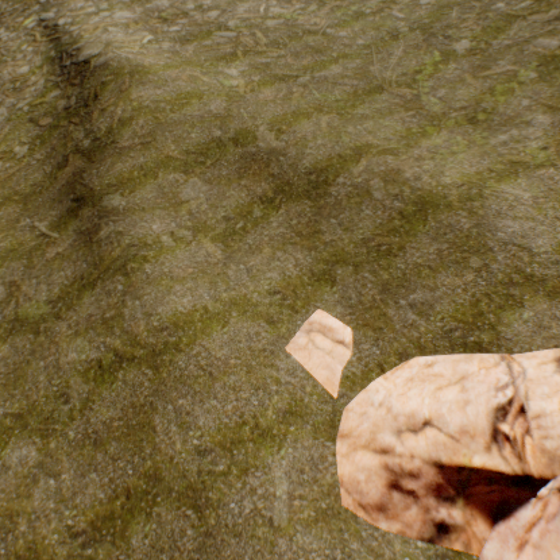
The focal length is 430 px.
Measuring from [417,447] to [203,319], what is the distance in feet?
18.5

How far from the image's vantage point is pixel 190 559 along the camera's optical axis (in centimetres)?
850

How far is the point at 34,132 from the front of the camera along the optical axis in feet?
60.7

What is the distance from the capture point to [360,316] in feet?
36.4

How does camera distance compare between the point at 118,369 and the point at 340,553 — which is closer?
the point at 340,553

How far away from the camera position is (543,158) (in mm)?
12518

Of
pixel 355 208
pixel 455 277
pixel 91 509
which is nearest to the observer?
pixel 91 509

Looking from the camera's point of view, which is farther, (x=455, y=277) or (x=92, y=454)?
(x=455, y=277)

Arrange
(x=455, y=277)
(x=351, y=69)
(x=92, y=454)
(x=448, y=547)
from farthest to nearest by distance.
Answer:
(x=351, y=69), (x=455, y=277), (x=92, y=454), (x=448, y=547)

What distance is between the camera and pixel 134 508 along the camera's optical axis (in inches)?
361

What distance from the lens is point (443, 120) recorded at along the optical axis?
47.7 feet

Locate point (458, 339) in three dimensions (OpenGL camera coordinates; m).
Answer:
(3.95, -1.25, -10.13)

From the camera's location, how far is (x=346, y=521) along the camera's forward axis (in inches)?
336

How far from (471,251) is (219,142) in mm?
9250

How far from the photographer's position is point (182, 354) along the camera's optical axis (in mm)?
10647

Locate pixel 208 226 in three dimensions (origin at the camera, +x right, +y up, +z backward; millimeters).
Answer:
(-2297, 1773, -13496)

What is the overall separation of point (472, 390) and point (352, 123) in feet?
32.5

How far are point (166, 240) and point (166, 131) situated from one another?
5.14 meters

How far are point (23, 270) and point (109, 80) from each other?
958 centimetres

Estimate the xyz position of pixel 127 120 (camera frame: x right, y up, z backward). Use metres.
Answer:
(-6.12, 6.41, -16.34)

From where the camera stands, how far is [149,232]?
43.6ft

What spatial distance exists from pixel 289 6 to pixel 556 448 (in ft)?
77.9

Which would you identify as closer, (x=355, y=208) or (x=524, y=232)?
(x=524, y=232)
